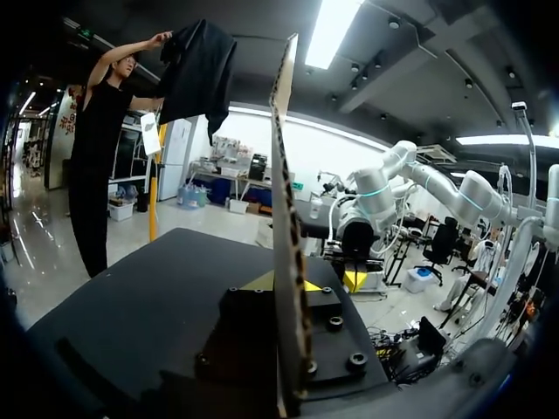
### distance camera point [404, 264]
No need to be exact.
Approximately 2.8 m

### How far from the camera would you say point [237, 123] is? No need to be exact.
Approximately 4.7 m

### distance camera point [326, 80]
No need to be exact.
Approximately 3.2 m

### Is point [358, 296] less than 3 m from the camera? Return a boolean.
True

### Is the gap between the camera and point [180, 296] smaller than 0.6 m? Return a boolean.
True

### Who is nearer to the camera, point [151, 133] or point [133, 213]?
Point [151, 133]

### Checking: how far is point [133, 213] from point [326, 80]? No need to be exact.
Approximately 4.5 m

